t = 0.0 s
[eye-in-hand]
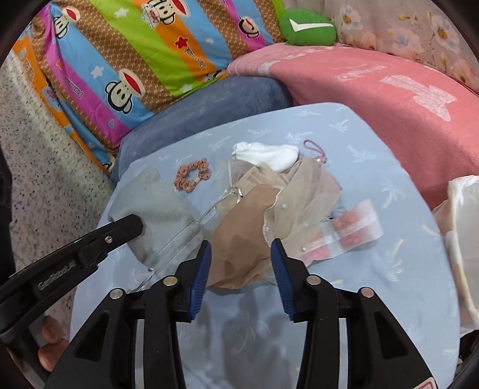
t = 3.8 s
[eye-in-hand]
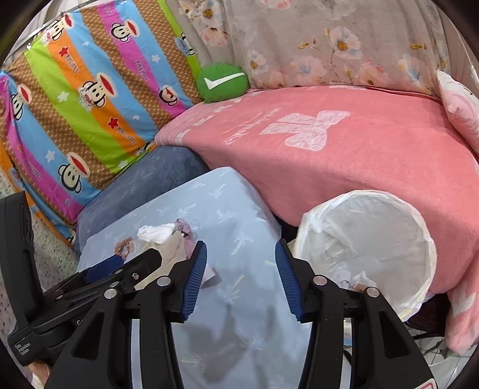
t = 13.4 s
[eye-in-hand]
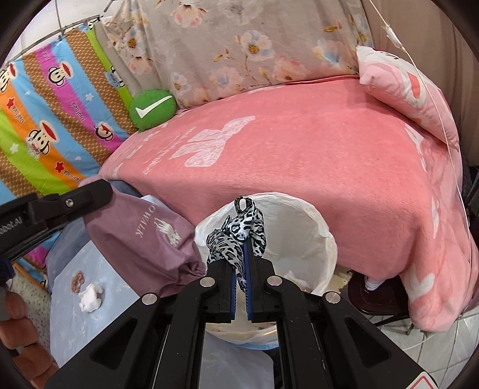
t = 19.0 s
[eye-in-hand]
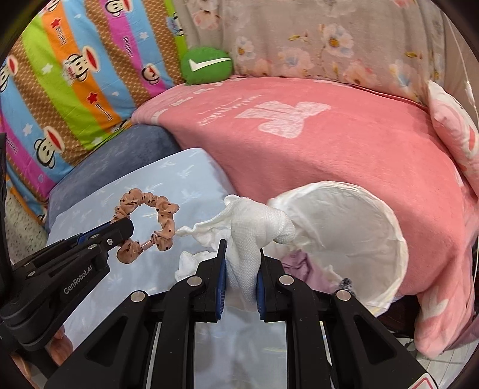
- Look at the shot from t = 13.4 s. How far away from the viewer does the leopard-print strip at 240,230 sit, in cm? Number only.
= 12.2
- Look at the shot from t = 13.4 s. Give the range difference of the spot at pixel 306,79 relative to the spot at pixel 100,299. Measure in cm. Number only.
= 39.4
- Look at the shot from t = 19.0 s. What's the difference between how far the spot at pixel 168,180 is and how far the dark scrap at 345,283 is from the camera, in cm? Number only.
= 10.0
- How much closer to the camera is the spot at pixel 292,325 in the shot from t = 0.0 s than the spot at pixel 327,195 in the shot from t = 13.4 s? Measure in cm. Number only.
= 13.0
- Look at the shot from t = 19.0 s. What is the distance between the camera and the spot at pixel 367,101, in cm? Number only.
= 49.6
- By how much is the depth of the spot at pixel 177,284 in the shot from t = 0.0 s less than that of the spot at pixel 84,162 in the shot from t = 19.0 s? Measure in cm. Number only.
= 65.4
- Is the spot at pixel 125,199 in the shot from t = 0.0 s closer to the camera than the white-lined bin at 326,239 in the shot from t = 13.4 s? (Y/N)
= Y
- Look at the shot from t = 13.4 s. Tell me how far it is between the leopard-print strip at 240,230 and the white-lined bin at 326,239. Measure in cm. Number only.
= 16.6
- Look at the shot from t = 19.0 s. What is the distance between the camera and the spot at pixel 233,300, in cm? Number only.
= 10.3
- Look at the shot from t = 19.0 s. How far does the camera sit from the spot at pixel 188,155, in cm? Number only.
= 49.2
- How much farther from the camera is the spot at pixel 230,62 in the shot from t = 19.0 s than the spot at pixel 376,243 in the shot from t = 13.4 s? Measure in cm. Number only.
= 71.7
